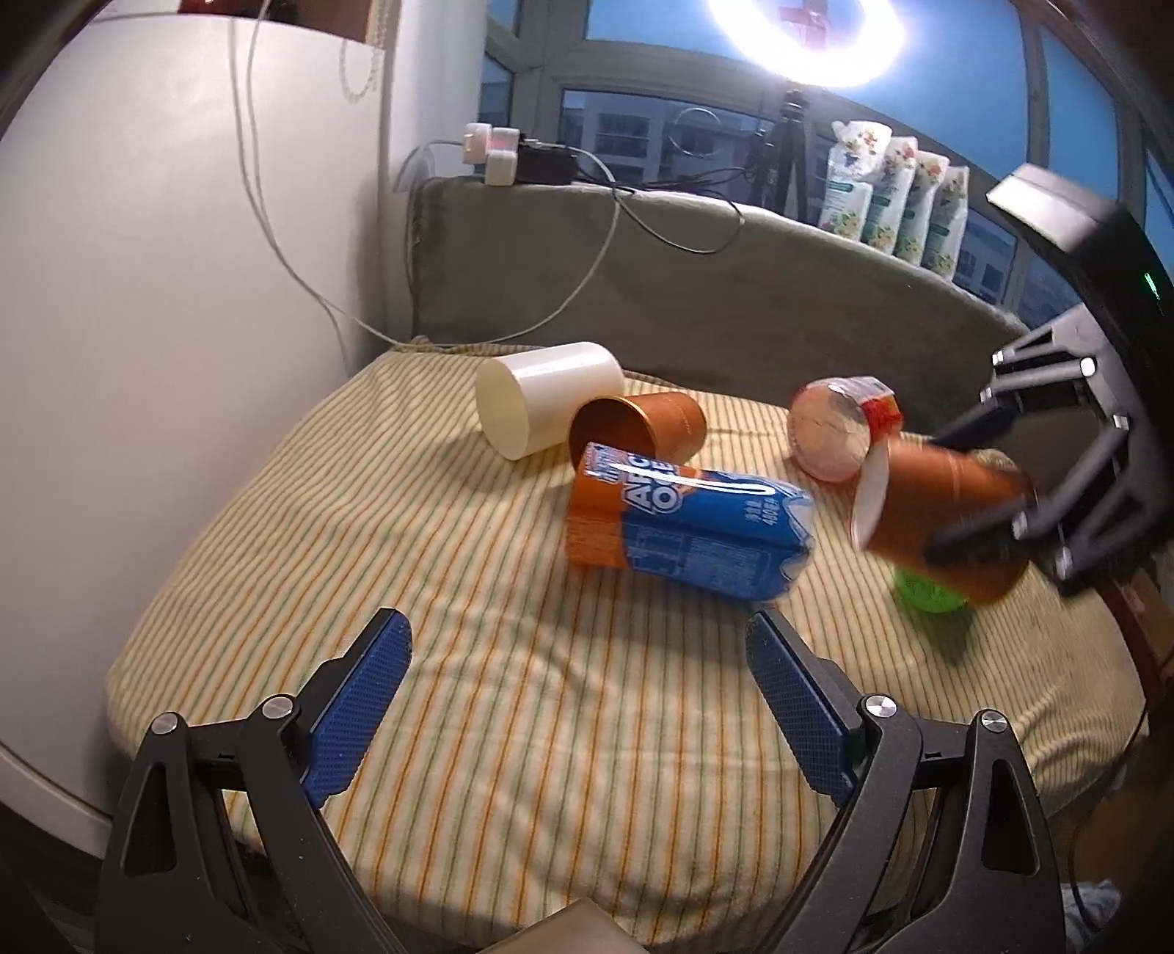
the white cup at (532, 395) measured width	6.7 cm
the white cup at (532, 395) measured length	10.9 cm
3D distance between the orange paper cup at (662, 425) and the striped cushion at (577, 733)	17.6 cm
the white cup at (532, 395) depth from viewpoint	28.2 cm
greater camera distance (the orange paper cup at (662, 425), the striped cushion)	the orange paper cup
